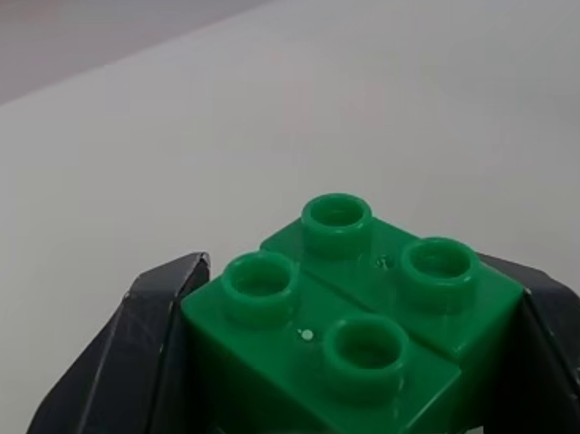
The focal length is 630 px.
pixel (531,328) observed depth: 7 cm
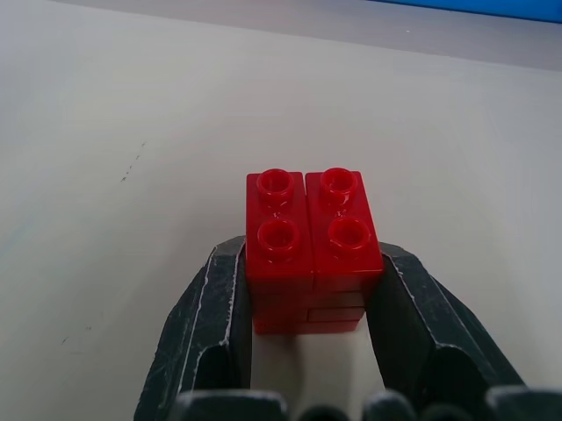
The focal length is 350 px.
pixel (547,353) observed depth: 10 cm
